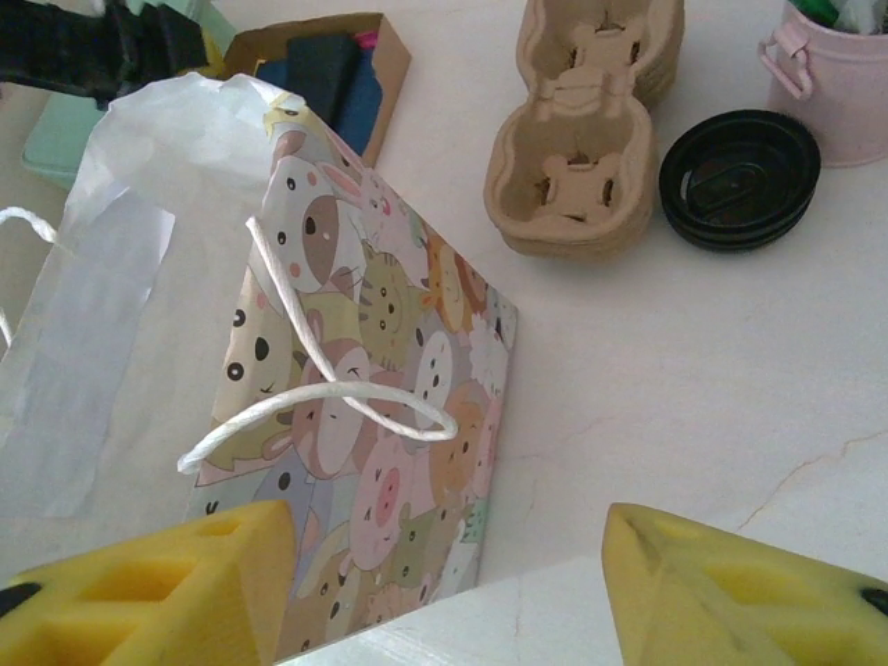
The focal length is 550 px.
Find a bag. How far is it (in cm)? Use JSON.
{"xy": [217, 325], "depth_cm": 31.2}
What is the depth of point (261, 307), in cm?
17.5
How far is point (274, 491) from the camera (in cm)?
18.2
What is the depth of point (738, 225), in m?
0.339
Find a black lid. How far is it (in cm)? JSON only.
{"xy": [738, 179], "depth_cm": 35.5}
